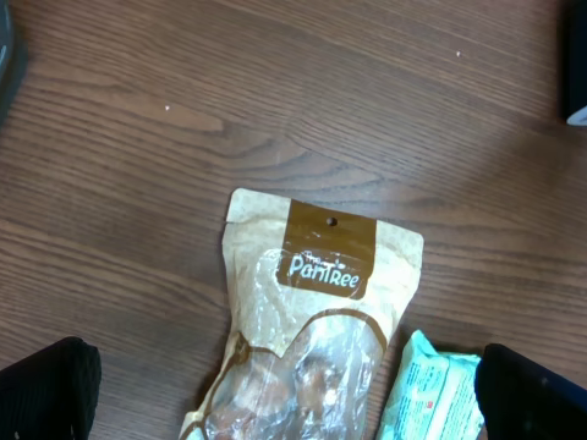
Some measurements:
Query: Does a tool sliding straight from the teal packet near (433, 413) to the PanTree snack pouch near (324, 263) move toward the image's right edge?
Options: yes | no
Result: no
Query: Taking horizontal pixel position as a number rising toward the right, does the PanTree snack pouch near (324, 263) score lower than the teal packet near (433, 413)?
Options: no | yes
Result: yes
